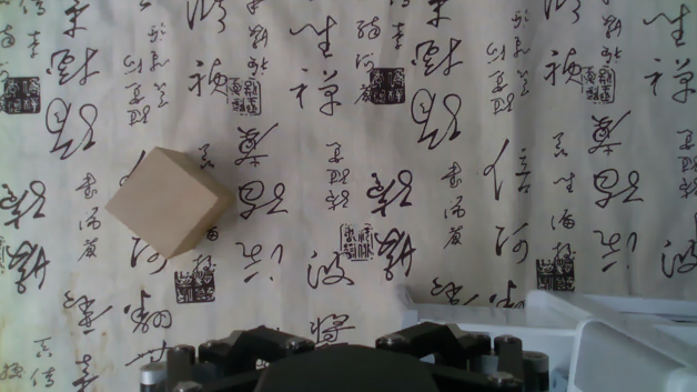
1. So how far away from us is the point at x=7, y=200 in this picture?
16.5 inches
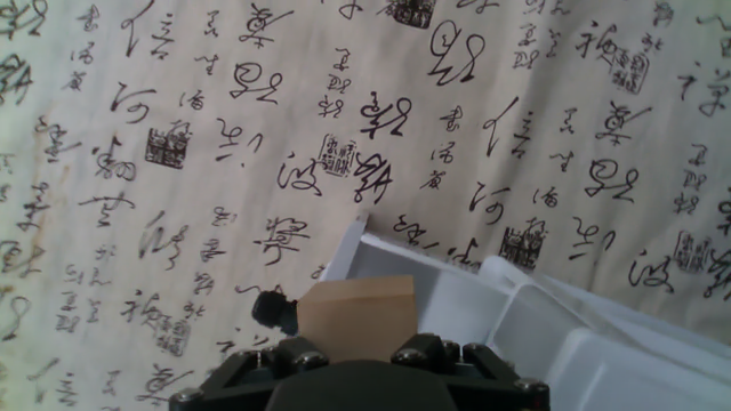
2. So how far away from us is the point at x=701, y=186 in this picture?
16.5 inches
